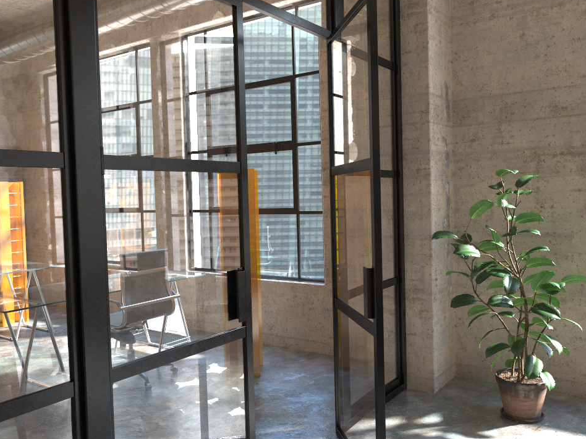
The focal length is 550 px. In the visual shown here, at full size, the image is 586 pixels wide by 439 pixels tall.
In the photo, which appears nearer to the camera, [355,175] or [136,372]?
[136,372]

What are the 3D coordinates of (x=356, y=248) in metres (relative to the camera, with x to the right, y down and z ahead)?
(0.32, 0.14, 2.72)

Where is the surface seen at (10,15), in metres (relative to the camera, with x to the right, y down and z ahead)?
(-0.85, -0.61, 1.65)

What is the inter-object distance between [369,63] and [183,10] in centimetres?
81

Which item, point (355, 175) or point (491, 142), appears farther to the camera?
point (491, 142)

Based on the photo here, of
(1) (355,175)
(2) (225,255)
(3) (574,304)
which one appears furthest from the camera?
(3) (574,304)

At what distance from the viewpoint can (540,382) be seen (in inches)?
132

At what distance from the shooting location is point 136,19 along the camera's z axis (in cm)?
203

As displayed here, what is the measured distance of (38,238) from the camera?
67.9 inches

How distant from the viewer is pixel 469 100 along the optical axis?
4.05 metres

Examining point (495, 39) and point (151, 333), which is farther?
point (495, 39)

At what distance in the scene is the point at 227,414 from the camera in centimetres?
244

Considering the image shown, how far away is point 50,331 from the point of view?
5.77 feet

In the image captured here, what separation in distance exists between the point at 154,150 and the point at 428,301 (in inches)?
96.0

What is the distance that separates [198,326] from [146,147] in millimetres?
774

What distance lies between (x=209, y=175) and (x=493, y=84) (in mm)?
2527

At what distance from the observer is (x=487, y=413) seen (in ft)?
11.4

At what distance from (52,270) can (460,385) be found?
3171 millimetres

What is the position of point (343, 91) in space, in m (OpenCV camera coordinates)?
(0.26, -0.67, 2.87)

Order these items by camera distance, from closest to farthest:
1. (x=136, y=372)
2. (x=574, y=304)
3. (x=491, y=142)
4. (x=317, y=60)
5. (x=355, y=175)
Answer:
(x=136, y=372)
(x=355, y=175)
(x=574, y=304)
(x=491, y=142)
(x=317, y=60)

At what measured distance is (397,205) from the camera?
3885 mm

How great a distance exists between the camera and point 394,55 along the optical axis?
12.6 feet

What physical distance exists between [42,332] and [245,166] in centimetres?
115
